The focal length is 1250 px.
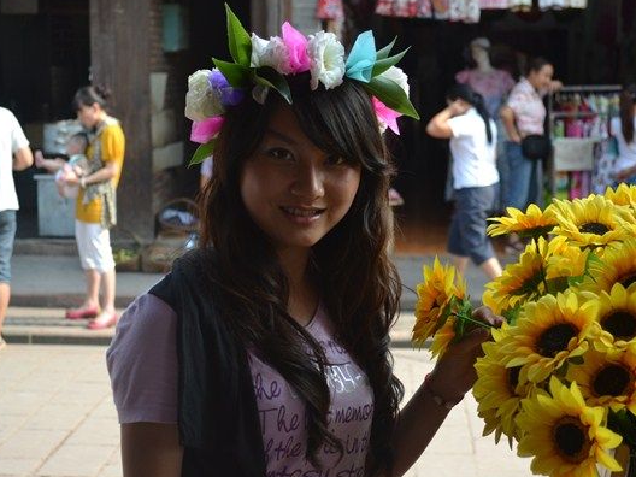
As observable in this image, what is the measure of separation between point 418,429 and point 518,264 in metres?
0.51

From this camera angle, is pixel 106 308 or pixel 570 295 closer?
pixel 570 295

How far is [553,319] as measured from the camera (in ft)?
6.60

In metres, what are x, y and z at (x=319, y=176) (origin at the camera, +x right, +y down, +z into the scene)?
(0.00, -0.11, 2.31)

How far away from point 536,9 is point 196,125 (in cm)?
1034

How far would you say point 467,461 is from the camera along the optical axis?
20.5ft

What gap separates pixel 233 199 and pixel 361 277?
0.36 m

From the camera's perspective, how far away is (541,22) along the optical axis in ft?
57.4

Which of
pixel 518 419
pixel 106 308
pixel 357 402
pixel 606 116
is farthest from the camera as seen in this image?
pixel 606 116

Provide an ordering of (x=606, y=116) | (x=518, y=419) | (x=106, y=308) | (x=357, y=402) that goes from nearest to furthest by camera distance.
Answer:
(x=518, y=419), (x=357, y=402), (x=106, y=308), (x=606, y=116)

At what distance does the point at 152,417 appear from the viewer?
7.00ft

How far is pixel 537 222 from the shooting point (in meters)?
2.42

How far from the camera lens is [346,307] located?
2542 millimetres

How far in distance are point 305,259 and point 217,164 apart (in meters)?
0.28

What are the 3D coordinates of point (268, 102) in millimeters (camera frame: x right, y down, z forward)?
(-91, -248, 2292)

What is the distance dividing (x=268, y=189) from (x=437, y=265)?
394 millimetres

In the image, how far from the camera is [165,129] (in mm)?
12487

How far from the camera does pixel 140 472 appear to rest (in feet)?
7.00

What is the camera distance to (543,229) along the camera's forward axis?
242cm

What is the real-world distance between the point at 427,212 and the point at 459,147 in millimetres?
4881

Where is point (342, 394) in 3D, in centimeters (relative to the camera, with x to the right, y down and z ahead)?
(5, 30, 238)

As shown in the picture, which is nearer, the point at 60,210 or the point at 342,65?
the point at 342,65

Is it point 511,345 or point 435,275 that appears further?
point 435,275
